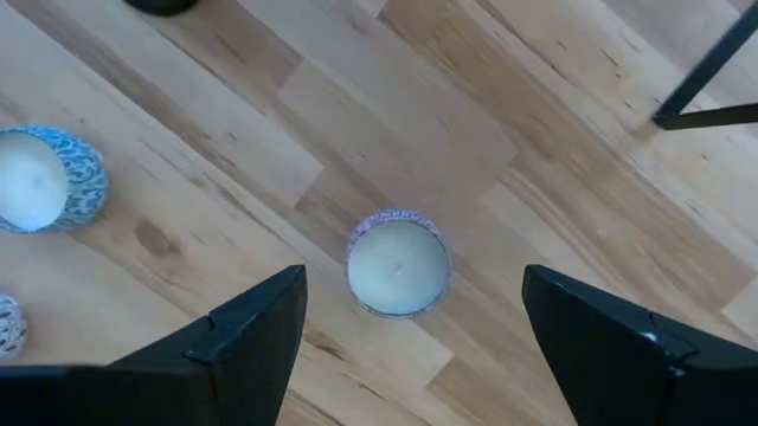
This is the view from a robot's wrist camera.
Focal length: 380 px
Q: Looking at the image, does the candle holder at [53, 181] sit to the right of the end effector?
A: no
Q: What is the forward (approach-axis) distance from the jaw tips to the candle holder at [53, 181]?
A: 114 mm
